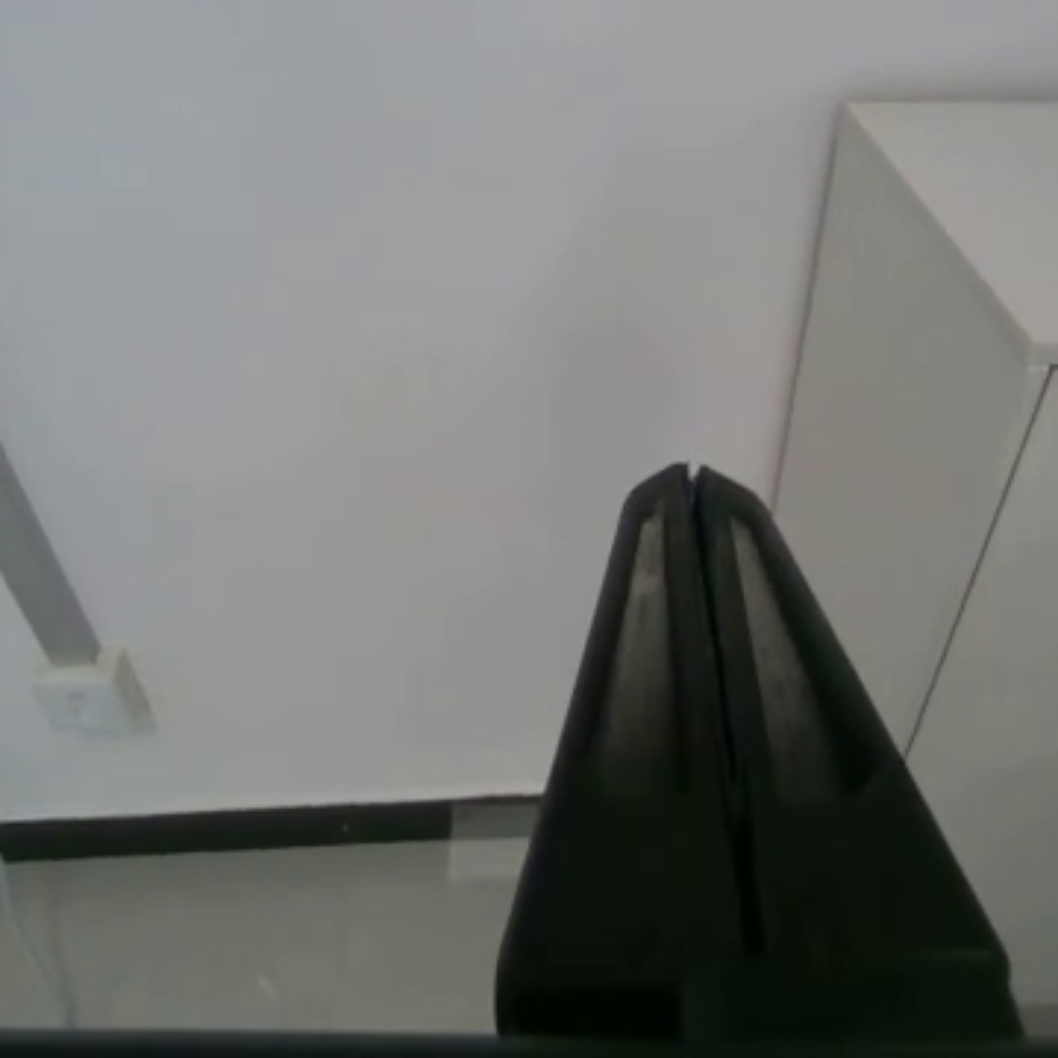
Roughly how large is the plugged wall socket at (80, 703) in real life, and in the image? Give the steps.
Actual size ≈ 8.6 cm
Opposite edges: (45, 714), (138, 686)
Apparent size = sqrt((138 - 45)^2 + (714 - 686)^2) = 97 px
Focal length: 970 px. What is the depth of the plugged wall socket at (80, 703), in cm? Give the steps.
Depth = focal length * actual size / apparent size = 970 * 8.6 / 97 = 86.0 cm
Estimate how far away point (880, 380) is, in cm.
52.7
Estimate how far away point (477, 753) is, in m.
0.997
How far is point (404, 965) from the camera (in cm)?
98.2
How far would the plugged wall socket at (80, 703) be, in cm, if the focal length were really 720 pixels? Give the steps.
Depth = focal length * actual size / apparent size = 720 * 8.6 / 97 = 63.8 cm
